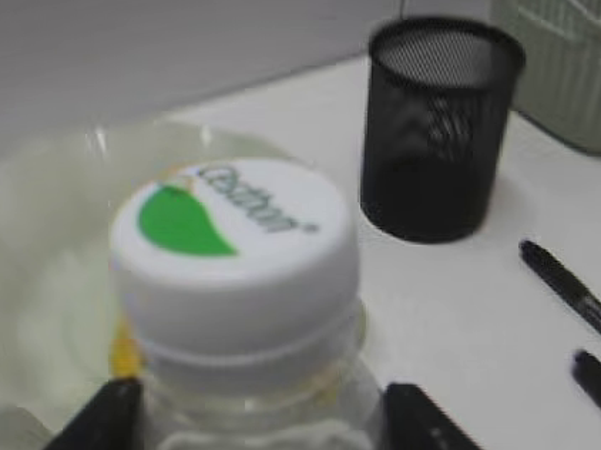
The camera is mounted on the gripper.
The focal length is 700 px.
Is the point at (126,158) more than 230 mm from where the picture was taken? yes
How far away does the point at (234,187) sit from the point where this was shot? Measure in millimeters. around 92 mm
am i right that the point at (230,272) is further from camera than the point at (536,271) no
